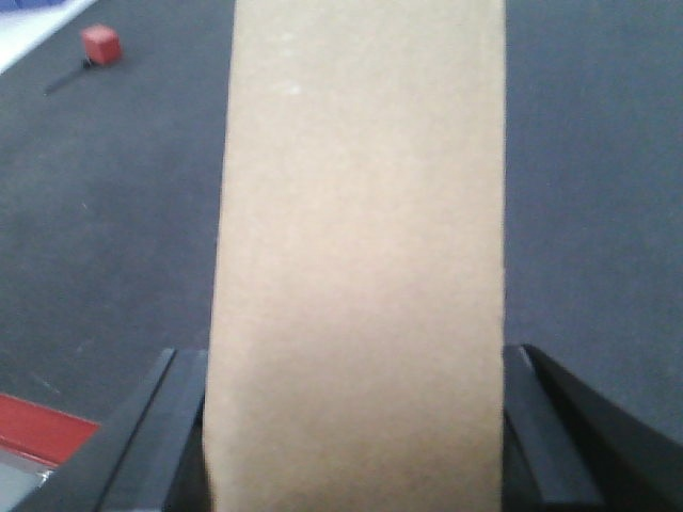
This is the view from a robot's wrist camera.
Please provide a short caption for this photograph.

Cardboard item before a robotic gripper

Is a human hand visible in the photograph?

No, there is no human hand in view.

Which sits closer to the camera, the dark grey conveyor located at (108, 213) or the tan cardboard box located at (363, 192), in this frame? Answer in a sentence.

The tan cardboard box is the nearer one.

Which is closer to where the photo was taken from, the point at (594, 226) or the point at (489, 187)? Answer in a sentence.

The point at (489, 187) is closer to the camera.

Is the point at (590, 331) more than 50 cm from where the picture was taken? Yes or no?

no

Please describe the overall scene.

A plain tan cardboard item fills the centre of the view, between two dark gripper fingers at the lower edge. Behind it is a broad dark grey surface resembling a conveyor belt, with a small red block-like object at the upper left. A red strip is visible at the lower left, and patches of white and blue appear in the top left corner.

